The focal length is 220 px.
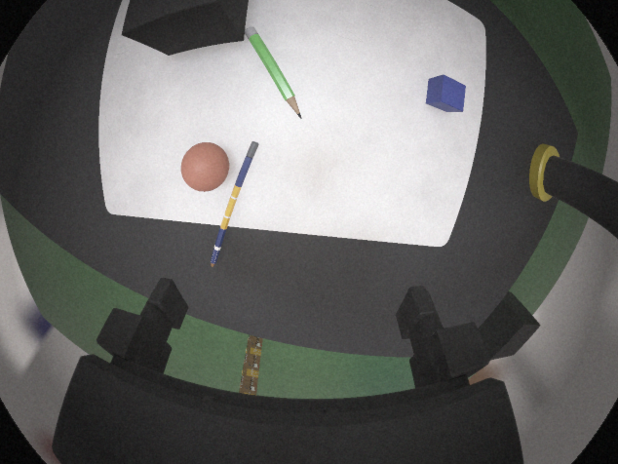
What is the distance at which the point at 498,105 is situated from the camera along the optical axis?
0.522 ft

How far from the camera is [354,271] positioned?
0.25 meters

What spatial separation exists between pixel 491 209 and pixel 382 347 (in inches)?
10.93

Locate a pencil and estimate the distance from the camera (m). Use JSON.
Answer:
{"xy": [272, 68], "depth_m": 0.143}

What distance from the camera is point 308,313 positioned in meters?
0.27

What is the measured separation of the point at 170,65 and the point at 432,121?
264mm

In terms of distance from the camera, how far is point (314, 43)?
0.14 meters

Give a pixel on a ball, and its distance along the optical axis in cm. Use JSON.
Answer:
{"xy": [205, 167], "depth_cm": 14.7}

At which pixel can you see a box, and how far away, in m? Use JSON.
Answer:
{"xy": [189, 29], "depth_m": 0.095}

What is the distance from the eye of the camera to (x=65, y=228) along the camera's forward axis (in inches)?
7.79

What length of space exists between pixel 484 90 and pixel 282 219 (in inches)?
10.98

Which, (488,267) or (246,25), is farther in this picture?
(488,267)

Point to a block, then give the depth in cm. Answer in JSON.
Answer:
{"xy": [445, 94], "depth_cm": 13.7}

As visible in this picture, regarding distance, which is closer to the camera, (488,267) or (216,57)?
(216,57)

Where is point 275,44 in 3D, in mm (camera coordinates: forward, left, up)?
(139, 29, 164)

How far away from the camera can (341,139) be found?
0.18 metres

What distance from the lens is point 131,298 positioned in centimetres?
144.5

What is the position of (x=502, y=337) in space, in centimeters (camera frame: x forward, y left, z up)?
(117.4, -164.5, -89.9)

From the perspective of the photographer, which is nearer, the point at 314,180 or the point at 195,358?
the point at 314,180

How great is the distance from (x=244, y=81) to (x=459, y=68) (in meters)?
0.22

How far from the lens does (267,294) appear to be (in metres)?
0.26
